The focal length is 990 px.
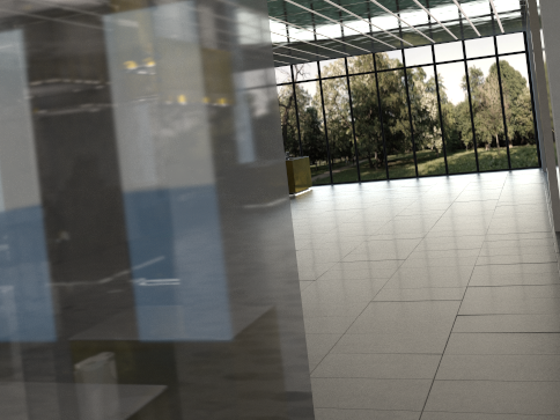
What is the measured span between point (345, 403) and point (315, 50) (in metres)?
34.1

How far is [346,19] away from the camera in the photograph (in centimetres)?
3252

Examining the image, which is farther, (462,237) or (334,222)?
(334,222)

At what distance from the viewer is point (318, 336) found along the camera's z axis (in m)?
13.6

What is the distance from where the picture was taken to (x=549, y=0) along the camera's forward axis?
9.98 meters

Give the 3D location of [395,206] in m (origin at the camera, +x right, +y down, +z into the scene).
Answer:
(3.28, -0.15, 33.87)

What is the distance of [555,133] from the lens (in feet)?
33.1

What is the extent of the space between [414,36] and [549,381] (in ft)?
109

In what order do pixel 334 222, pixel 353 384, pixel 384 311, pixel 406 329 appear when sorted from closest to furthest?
pixel 353 384 → pixel 406 329 → pixel 384 311 → pixel 334 222

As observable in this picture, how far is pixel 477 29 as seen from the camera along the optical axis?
4376 cm

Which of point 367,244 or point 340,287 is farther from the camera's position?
point 367,244

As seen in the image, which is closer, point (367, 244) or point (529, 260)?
point (529, 260)

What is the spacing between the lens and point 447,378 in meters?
11.1

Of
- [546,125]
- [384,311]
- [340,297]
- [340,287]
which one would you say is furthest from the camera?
[546,125]

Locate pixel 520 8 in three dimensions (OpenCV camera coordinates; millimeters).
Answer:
(7449, -6725, 37137)

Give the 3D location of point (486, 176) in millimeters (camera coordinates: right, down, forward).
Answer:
(7866, -1455, 45870)

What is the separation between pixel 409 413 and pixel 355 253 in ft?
40.5

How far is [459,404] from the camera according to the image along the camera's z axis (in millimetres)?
10112

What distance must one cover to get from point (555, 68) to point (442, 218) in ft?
61.7

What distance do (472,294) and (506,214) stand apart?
40.8ft

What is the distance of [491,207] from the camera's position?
30.6 m

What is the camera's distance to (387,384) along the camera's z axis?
10.9 m

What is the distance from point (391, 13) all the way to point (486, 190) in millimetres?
7715
